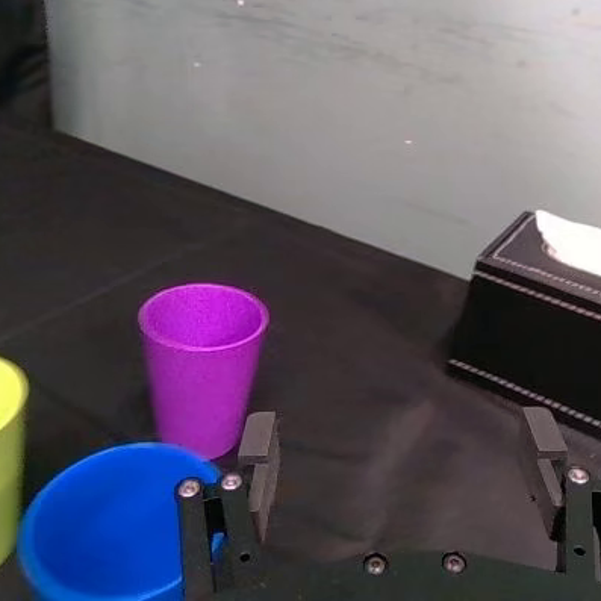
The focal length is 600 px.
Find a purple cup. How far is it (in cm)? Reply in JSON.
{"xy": [202, 329], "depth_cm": 34.9}
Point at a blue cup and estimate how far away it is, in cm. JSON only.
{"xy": [102, 529], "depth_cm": 22.7}
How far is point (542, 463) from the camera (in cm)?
16.1
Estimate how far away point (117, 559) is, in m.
0.231
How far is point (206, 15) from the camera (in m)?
0.947
